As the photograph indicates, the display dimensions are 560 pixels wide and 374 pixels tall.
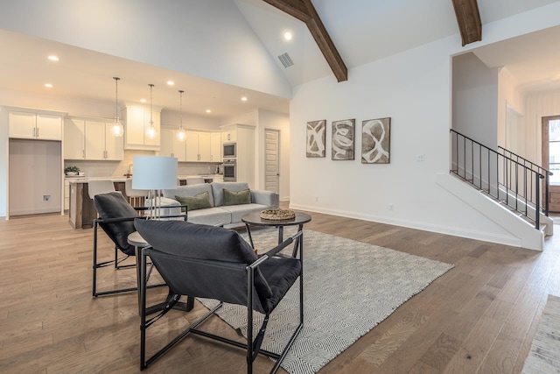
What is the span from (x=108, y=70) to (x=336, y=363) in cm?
561

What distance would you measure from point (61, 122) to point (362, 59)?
662 cm

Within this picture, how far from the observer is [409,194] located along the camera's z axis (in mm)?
5188

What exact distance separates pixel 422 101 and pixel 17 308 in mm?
5788

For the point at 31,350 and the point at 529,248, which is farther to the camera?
the point at 529,248

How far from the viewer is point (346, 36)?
5445 mm

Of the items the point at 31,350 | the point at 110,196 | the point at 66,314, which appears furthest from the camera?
the point at 110,196

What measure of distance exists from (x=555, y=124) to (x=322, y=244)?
6994 millimetres

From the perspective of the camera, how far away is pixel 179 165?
878 centimetres

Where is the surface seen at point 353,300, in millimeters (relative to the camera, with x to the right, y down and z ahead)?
(597, 929, 2316)

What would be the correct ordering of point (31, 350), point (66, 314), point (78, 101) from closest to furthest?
point (31, 350) → point (66, 314) → point (78, 101)

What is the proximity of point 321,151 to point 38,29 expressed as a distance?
17.1 ft

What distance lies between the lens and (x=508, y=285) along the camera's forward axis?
8.72 ft

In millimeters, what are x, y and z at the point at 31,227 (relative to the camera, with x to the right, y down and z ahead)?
(-4424, 718, 5059)

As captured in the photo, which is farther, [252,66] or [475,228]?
[252,66]

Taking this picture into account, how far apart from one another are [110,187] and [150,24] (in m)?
2.88

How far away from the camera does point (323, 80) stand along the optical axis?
6.50 metres

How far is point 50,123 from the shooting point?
6.18 m

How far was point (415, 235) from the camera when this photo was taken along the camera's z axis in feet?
15.0

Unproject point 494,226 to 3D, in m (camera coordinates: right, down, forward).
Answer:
(3.17, 0.58, 4.18)

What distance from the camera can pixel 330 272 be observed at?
292 centimetres

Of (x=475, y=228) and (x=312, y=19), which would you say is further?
(x=312, y=19)

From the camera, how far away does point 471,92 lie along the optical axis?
18.1 feet
